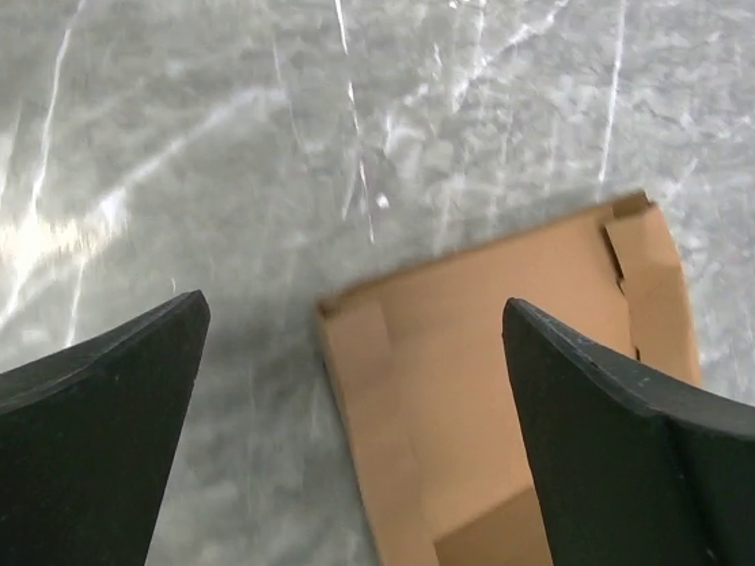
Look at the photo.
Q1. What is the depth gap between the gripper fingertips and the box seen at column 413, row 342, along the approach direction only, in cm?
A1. 4.9 cm

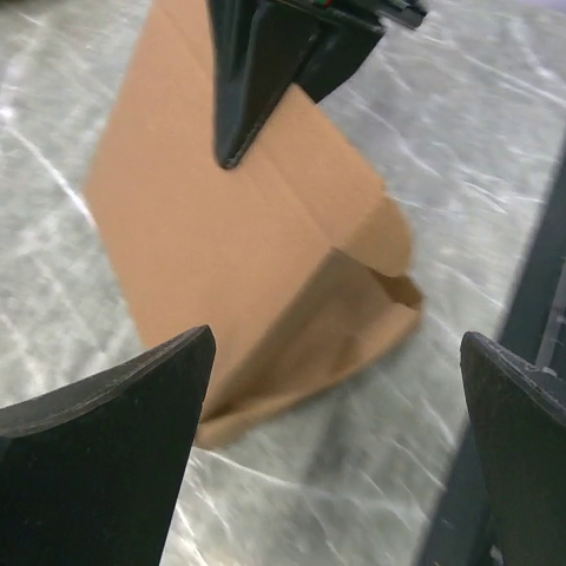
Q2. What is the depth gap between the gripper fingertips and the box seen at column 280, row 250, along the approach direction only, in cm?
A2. 4.5 cm

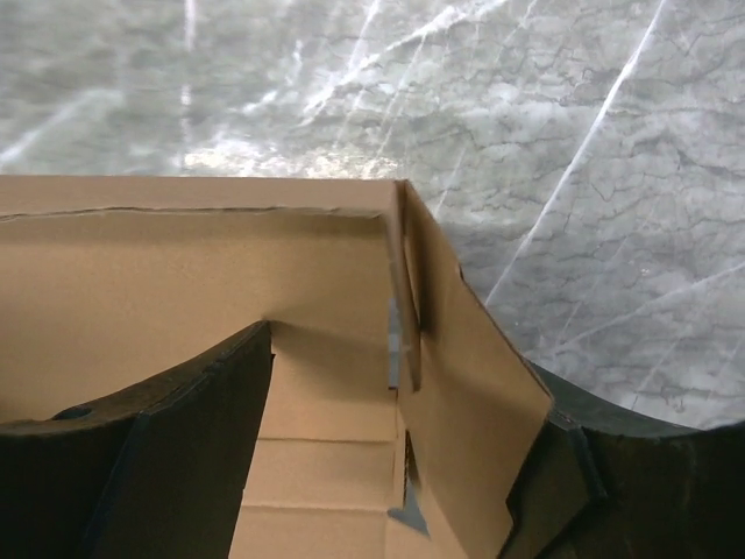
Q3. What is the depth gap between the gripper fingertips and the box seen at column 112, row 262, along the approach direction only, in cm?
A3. 0.9 cm

